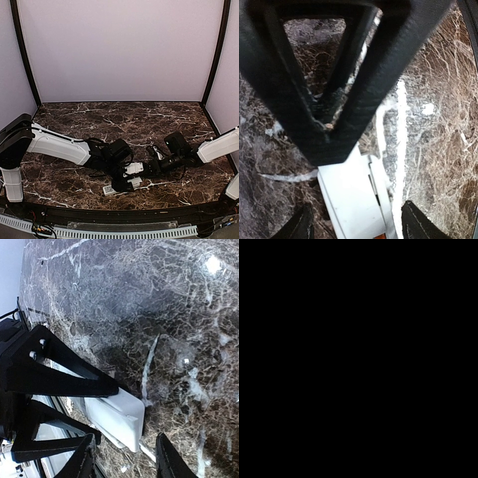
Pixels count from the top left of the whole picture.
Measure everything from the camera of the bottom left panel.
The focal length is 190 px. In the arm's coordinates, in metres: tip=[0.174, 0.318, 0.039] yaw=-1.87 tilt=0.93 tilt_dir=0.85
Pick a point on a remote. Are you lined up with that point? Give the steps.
Remote: at (119, 416)
Where the gripper would land, going straight down: (164, 422)
Gap right in the picture ≈ -0.023 m
Gap up in the picture ≈ 0.002 m
Picture right, in the arm's axes = (cos(yaw), sin(yaw)) = (cos(-1.87), sin(-1.87)) = (-0.295, -0.956)
Picture up, in the arm's axes = (-sin(yaw), cos(yaw)) = (0.956, -0.295)
Move = gap right × picture right + gap up × picture up = -0.023 × (-0.295, -0.956) + 0.002 × (0.956, -0.295) = (0.009, 0.021) m
Target = tip + move = (0.174, 0.318) + (0.009, 0.021) = (0.183, 0.339) m
Length of the move = √(0.009² + 0.021²) = 0.023 m
Lined up (within 0.02 m)? 0.023 ≥ 0.02, so no
